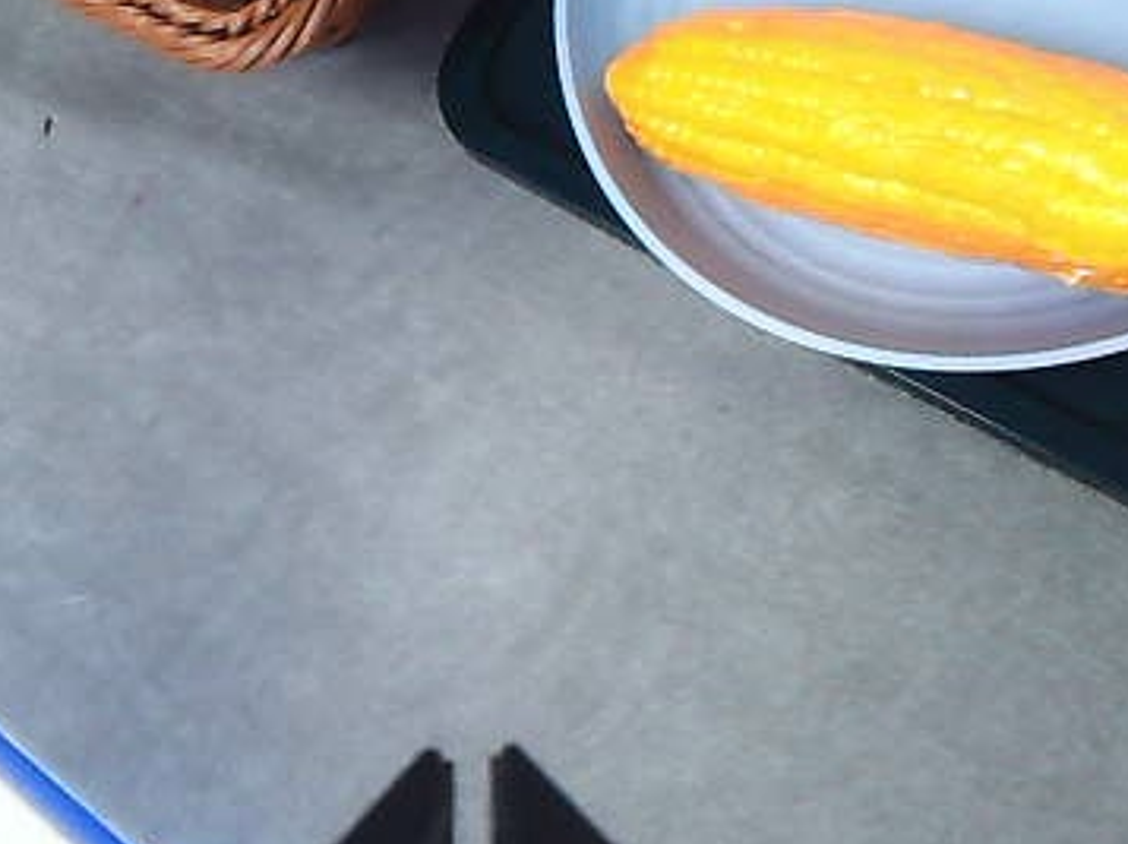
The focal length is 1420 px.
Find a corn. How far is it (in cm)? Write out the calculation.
Location: (921, 134)
Endpoints: (896, 237), (949, 25)
Size in pixels = √((949 − 896)² + (237 − 25)²) = 219 px
Actual size ≈ 4.5 cm
Distance = focal length × actual size / size in pixels = 1420 × 4.5 / 219 = 29.2 cm
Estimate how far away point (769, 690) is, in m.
0.323
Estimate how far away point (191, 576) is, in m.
0.383
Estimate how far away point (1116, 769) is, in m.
0.294
